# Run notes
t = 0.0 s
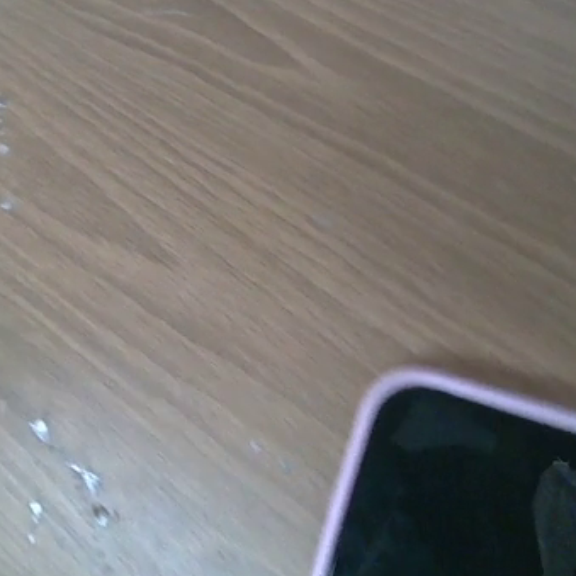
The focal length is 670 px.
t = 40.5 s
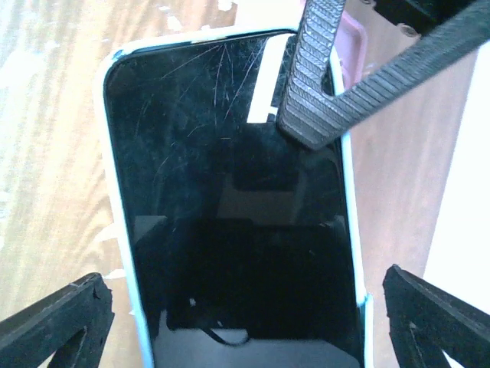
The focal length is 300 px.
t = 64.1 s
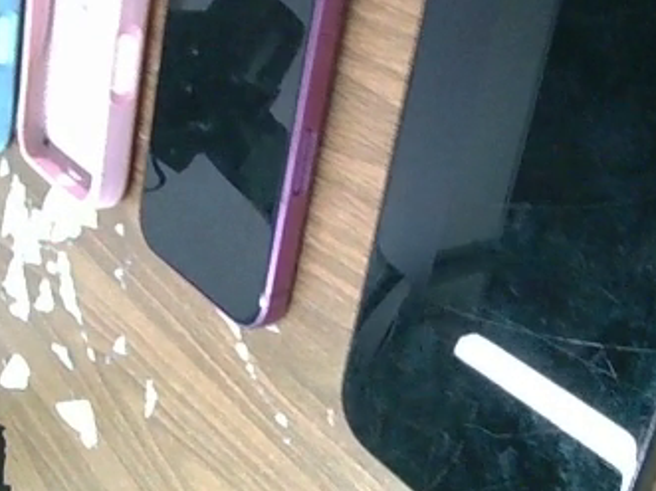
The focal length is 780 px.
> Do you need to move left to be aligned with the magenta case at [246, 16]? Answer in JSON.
{"answer": true}
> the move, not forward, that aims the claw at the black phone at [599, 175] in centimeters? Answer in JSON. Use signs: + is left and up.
{"left_cm": -4, "up_cm": 1}
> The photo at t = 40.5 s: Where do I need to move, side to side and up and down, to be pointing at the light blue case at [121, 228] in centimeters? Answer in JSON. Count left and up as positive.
{"left_cm": 4, "up_cm": 2}
